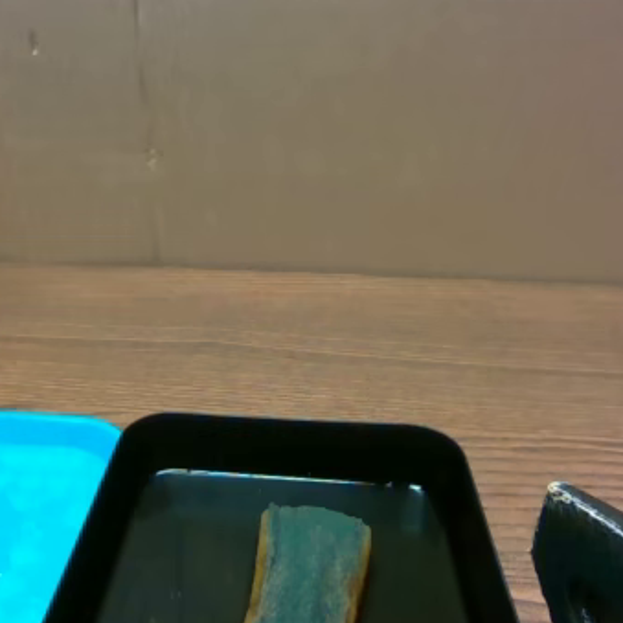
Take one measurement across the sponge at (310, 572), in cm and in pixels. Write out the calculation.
Real size: about 4.9 cm
Edges: (255, 563), (362, 581)
Size in pixels = sqrt((362 - 255)^2 + (581 - 563)^2) = 109 px
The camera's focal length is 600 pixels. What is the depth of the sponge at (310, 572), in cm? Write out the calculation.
Distance = focal length * real size / size in pixels = 600 * 4.9 / 109 = 27.0 cm
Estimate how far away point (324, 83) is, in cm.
55.5
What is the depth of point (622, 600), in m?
0.074
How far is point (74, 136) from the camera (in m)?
0.602
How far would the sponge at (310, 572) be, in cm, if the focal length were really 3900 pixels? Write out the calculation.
Distance = focal length * real size / size in pixels = 3900 * 4.9 / 109 = 175.3 cm
